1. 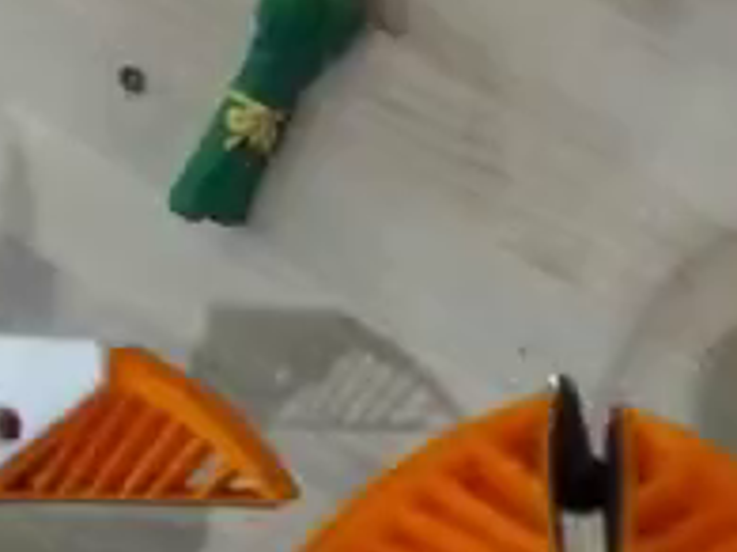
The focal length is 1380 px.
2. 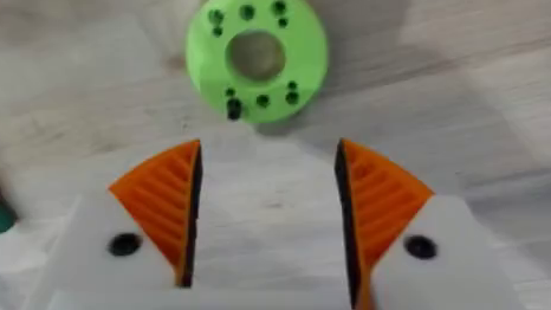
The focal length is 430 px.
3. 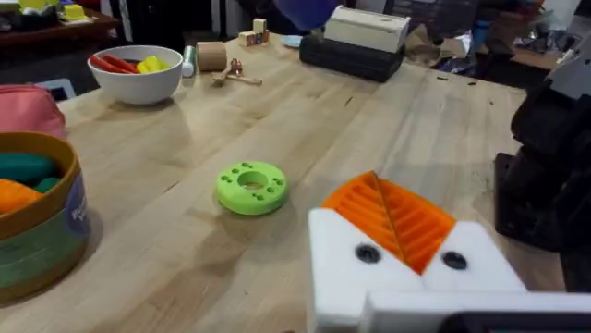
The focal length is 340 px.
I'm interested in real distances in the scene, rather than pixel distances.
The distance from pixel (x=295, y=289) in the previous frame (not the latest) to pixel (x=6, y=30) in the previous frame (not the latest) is 12 inches.
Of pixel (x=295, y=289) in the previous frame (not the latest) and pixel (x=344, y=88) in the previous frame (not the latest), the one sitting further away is pixel (x=295, y=289) in the previous frame (not the latest).
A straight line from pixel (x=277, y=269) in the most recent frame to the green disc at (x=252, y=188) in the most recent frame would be 5 inches long.
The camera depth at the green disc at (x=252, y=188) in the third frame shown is 17 inches.
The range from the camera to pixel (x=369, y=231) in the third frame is 5 inches.
